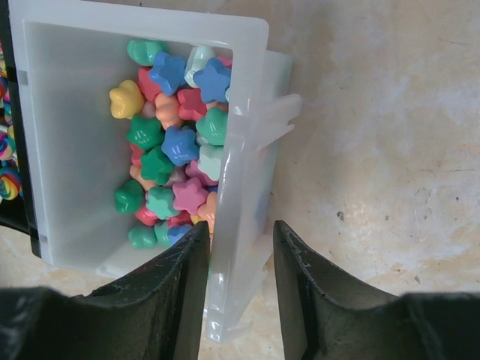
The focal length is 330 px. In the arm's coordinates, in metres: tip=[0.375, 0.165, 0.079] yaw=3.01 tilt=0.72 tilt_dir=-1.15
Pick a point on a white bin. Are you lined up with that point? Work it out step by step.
White bin: pixel (67, 84)
Where the gripper would land if it went straight down: (241, 226)
Error right in the picture ~ -0.096 m
Error up in the picture ~ 0.063 m
Picture right, in the arm's axes = (cos(yaw), sin(yaw)) = (cos(3.01), sin(3.01)) = (-0.991, 0.131)
Picture up, in the arm's axes = (-sin(yaw), cos(yaw)) = (-0.131, -0.991)
Move = error right * picture right + error up * picture up = -0.096 * (-0.991, 0.131) + 0.063 * (-0.131, -0.991) = (0.087, -0.075) m
New position = tip + move = (0.375, 0.165) + (0.087, -0.075) = (0.462, 0.090) m
Distance to move = sqrt(0.087**2 + (-0.075)**2) = 0.115 m
Lined up (within 0.02 m)? 0.115 >= 0.02, so no
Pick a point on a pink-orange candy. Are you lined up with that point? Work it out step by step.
Pink-orange candy: pixel (166, 103)
Where the gripper would land if it went straight down: (241, 226)
Error right in the picture ~ -0.066 m
Error up in the picture ~ 0.053 m
Picture right, in the arm's axes = (cos(yaw), sin(yaw)) = (cos(3.01), sin(3.01)) = (-0.991, 0.131)
Picture up, in the arm's axes = (-sin(yaw), cos(yaw)) = (-0.131, -0.991)
Move = error right * picture right + error up * picture up = -0.066 * (-0.991, 0.131) + 0.053 * (-0.131, -0.991) = (0.058, -0.061) m
New position = tip + move = (0.375, 0.165) + (0.058, -0.061) = (0.433, 0.104) m
Distance to move = sqrt(0.058**2 + (-0.061)**2) = 0.084 m
Lined up (within 0.02 m)? 0.084 >= 0.02, so no
